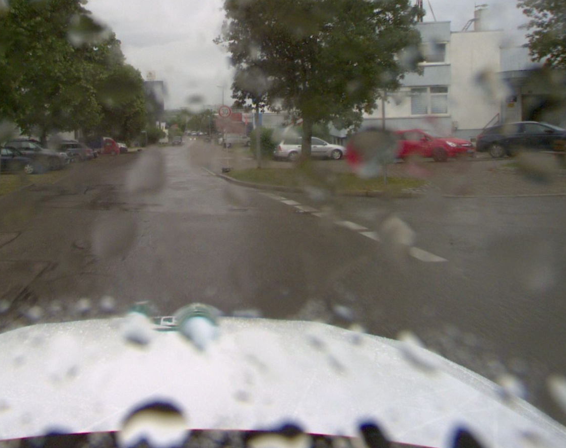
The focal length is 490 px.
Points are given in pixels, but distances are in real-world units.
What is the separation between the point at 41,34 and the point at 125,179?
720cm

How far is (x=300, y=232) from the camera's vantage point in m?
7.77

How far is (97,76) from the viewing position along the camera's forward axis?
24.7m

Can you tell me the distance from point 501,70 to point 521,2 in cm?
1624

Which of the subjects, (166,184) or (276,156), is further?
(276,156)

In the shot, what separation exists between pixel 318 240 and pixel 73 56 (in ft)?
35.0

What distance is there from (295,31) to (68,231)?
8.29 meters

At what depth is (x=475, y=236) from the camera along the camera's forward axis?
25.5 feet

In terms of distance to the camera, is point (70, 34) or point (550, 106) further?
point (550, 106)

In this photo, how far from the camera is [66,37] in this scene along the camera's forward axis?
13.4m

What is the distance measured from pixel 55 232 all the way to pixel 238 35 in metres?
11.4

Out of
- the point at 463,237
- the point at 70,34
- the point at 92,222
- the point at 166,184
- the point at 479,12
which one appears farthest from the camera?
the point at 479,12

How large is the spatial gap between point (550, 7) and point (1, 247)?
16120 millimetres

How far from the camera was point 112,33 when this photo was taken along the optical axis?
126 feet

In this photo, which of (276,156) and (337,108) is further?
(276,156)

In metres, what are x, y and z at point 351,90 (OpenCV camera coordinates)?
(1.80, -3.67, 14.15)

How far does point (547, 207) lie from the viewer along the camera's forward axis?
10.3 metres

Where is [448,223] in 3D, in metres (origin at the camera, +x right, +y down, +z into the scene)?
(2.46, -0.08, 8.69)

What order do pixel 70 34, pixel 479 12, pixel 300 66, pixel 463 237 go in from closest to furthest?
1. pixel 463 237
2. pixel 70 34
3. pixel 300 66
4. pixel 479 12

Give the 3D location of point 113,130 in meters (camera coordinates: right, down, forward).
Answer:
(-18.10, -9.46, 49.60)

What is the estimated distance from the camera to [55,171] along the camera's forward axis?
23.7m

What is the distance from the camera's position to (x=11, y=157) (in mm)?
21439

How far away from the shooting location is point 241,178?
56.8 ft
